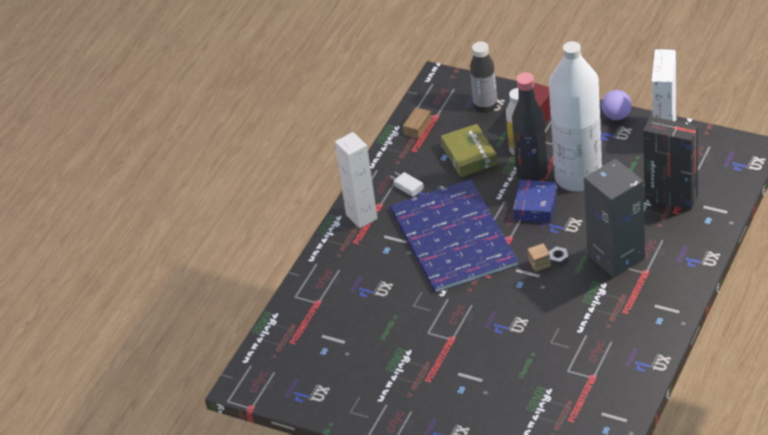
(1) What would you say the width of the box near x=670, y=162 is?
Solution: 0.10 m.
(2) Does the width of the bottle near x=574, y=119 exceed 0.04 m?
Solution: Yes.
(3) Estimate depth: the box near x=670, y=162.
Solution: 3.85 m.
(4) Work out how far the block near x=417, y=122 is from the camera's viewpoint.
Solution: 4.13 m.
